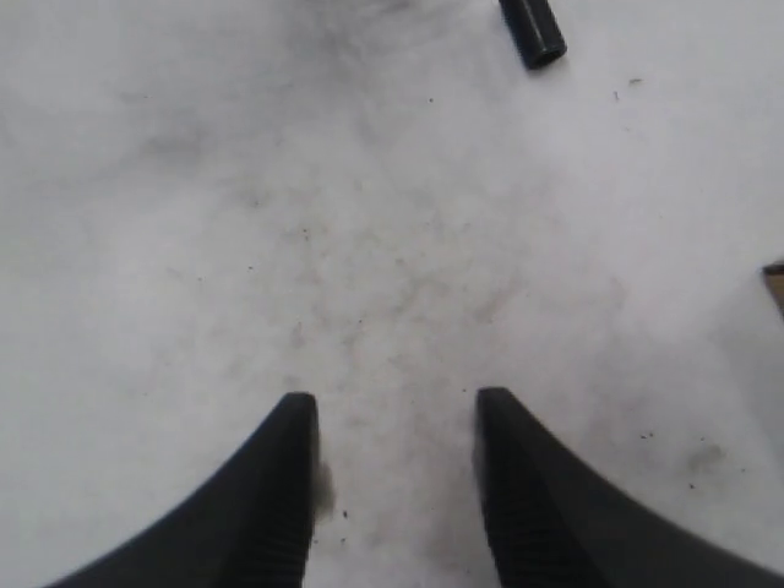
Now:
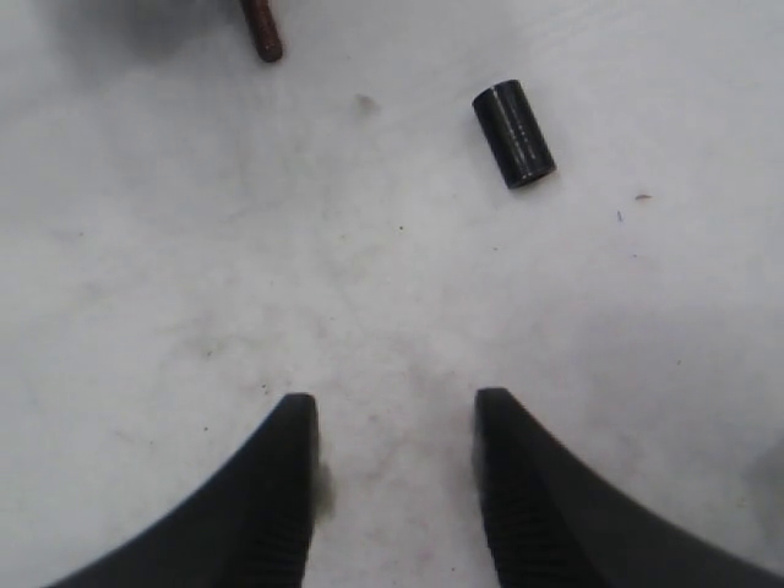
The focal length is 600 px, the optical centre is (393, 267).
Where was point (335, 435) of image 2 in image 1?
[375, 274]
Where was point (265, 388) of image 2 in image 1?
[314, 233]
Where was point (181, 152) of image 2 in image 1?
[249, 29]
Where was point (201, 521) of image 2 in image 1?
on the gripper
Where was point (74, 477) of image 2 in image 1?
[136, 308]
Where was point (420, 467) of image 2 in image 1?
[449, 301]
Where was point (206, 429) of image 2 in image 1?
[260, 267]
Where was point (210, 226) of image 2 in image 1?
[271, 93]
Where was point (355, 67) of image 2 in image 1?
out of view
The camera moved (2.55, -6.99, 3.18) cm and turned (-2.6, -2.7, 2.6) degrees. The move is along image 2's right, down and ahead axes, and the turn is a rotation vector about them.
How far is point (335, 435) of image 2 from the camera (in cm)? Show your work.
Same point in image 1: (375, 274)
Lens distortion: small
Without the rotation = (375, 274) rotated by (2.6, 2.7, -2.6) degrees = (403, 247)
Shift in y = 247 − 435 = -188 px
Pixels from centre = 247 − 267 = -20 px
Depth = (focal length × move down − pixels from centre × move ahead) ÷ shift = (600 × (-6.99) − (-20) × 3.18) ÷ (-188) = (-4194 − (-63.6)) ÷ (-188) = -4130.4 ÷ (-188) = 22.0 cm
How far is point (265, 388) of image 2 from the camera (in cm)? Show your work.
Same point in image 1: (314, 233)
Lens distortion: small
Without the rotation = (314, 233) rotated by (2.6, 2.7, -2.6) degrees = (340, 209)
Shift in y = 209 − 388 = -179 px
Pixels from centre = 209 − 267 = -58 px
Depth = (focal length × move down − pixels from centre × move ahead) ÷ shift = (600 × (-6.99) − (-58) × 3.18) ÷ (-179) = (-4194 − (-184.44)) ÷ (-179) = -4009.56 ÷ (-179) = 22.4 cm
